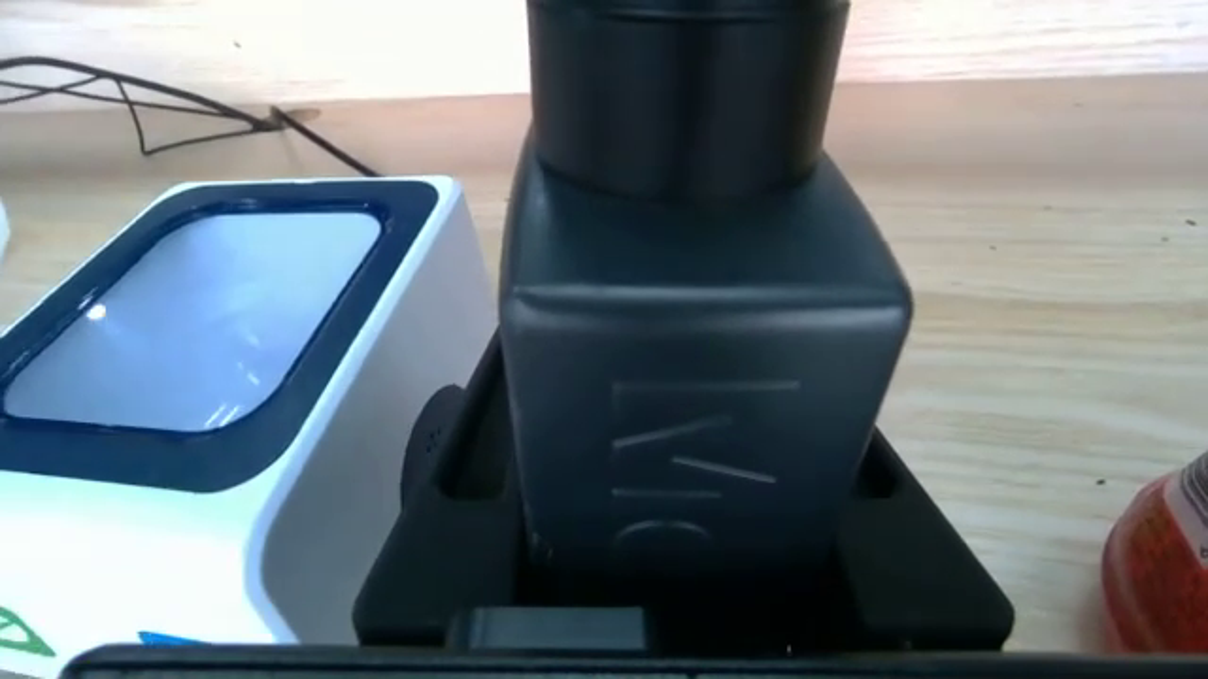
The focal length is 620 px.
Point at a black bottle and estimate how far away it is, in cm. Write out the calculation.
Location: (706, 293)
Edges: (501, 289), (908, 289)
Apparent span = 908 - 501 = 407 px
Actual span ~ 3.7 cm
Depth = focal length * actual span / apparent span = 620 * 3.7 / 407 = 5.6 cm
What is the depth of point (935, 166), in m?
0.284
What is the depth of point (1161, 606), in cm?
10.8
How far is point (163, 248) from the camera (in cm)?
16.2
